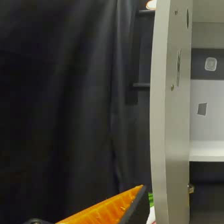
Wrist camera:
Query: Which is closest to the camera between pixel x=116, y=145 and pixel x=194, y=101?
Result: Pixel x=194, y=101, by the look of it.
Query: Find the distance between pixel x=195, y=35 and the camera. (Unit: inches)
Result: Somewhere near 25.3 in.
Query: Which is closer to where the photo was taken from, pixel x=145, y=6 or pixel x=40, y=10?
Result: Pretty sure it's pixel x=40, y=10.
